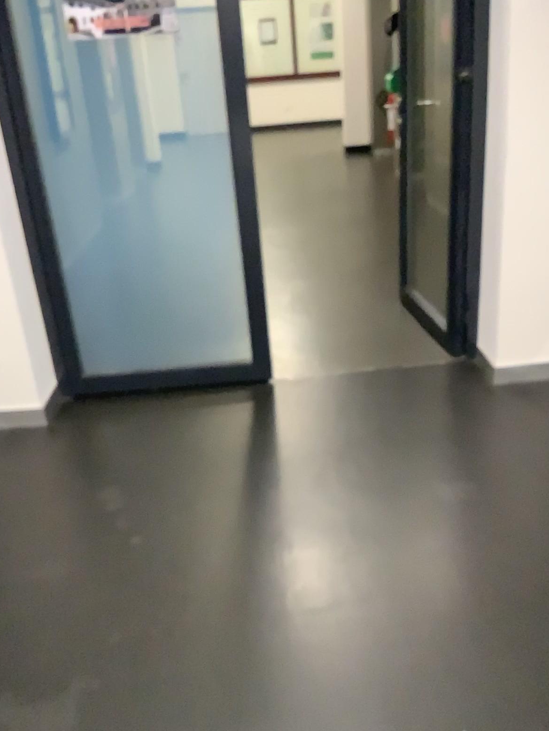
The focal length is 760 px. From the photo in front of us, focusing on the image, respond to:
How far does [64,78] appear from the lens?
298 centimetres

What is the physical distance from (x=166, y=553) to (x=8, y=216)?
1480 millimetres

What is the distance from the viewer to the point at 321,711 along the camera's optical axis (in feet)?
5.55

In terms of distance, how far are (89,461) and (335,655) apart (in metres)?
1.36

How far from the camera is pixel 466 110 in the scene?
3106 mm

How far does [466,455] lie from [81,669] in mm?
1467

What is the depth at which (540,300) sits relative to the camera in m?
3.07

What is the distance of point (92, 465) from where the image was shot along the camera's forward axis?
2833mm

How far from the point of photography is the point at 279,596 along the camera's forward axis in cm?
207

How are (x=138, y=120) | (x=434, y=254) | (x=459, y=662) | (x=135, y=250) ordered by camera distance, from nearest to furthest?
(x=459, y=662) → (x=138, y=120) → (x=135, y=250) → (x=434, y=254)

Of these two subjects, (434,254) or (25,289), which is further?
(434,254)

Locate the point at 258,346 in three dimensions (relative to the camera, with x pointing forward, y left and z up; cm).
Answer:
(336, 7, 9)

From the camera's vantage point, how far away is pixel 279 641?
1911 mm

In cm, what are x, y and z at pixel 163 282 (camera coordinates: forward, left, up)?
(333, 48, 36)

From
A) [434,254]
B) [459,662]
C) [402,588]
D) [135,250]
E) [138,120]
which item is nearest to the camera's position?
[459,662]

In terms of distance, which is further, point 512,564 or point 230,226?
point 230,226

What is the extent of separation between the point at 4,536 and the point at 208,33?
1964 millimetres

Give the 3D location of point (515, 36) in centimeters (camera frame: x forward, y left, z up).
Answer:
(275, -87, 119)

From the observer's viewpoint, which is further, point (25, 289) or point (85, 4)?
point (25, 289)

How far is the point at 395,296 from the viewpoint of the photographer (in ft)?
14.4

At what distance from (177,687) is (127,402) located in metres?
1.70

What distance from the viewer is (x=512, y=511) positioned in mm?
2334

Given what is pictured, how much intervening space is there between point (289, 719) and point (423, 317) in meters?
2.70
